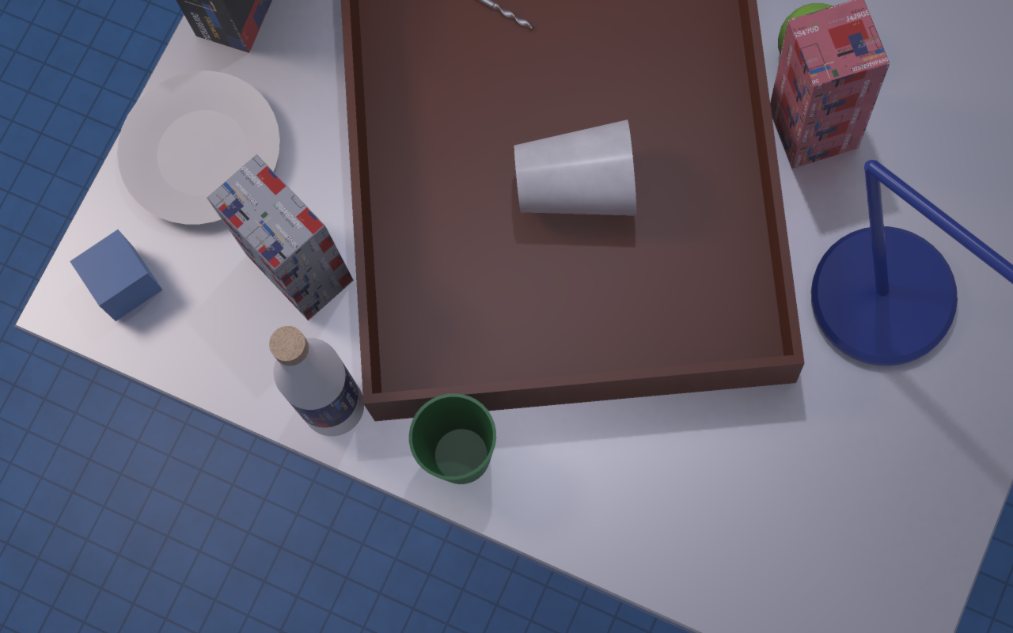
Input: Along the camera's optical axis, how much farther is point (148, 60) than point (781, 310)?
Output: 1.04 metres.
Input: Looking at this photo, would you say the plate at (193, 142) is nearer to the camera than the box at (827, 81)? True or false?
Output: False.
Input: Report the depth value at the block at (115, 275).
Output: 1.60 metres.
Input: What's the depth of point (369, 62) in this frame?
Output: 1.70 metres.
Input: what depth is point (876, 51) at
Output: 1.45 metres.
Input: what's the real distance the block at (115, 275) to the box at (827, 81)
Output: 0.68 metres.
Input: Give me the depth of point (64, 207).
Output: 2.56 metres.
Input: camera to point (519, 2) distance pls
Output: 1.70 metres.
